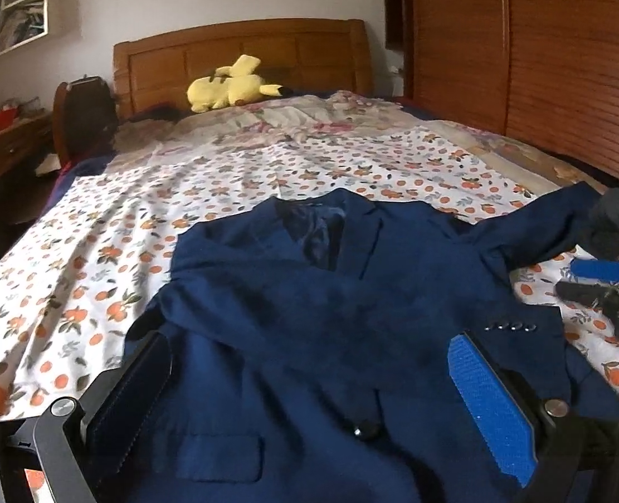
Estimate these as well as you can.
Question: Camera distance of the surface at 573,211? Give it in cm.
Answer: 51.4 centimeters.

Question: Does the surface at 449,154 or the surface at 578,213 sit farther from the camera?
Answer: The surface at 449,154.

Question: Give me the range from the camera to the surface at 271,161. Give it in cm.
Answer: 95.6 centimeters.

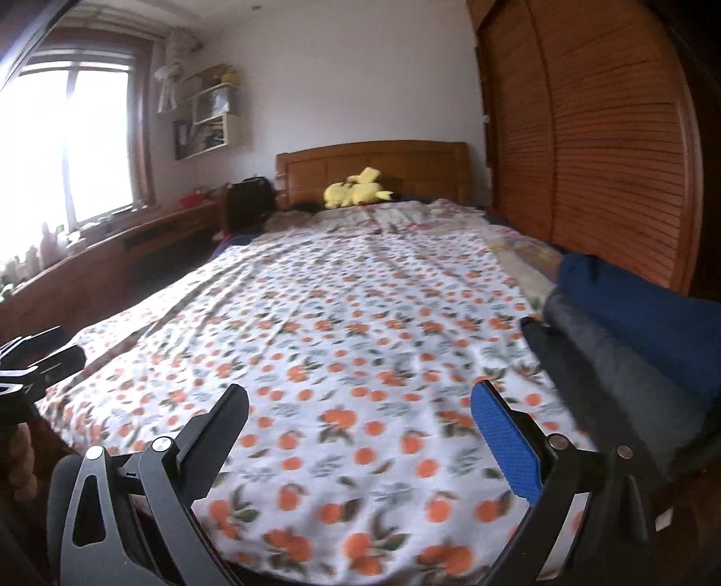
Question: Camera distance of the surface at 445,103? Give it in cm.
Answer: 166.9 centimeters.

Question: Does the surface at 455,471 or the surface at 444,510 sit farther from the camera?
Answer: The surface at 455,471.

Question: Give me the range from the camera to the surface at 563,413. Give it in cm.
Answer: 25.5 centimeters.

